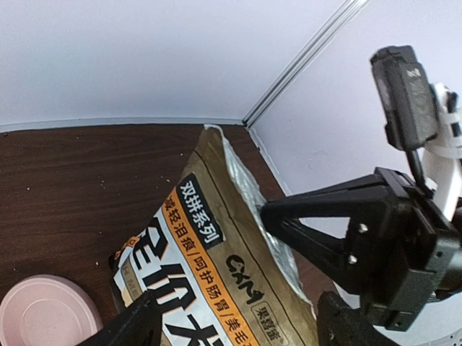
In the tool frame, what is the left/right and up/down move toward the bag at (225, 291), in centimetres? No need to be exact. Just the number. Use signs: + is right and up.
-1, -5

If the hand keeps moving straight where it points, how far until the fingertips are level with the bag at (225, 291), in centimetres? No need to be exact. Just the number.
5

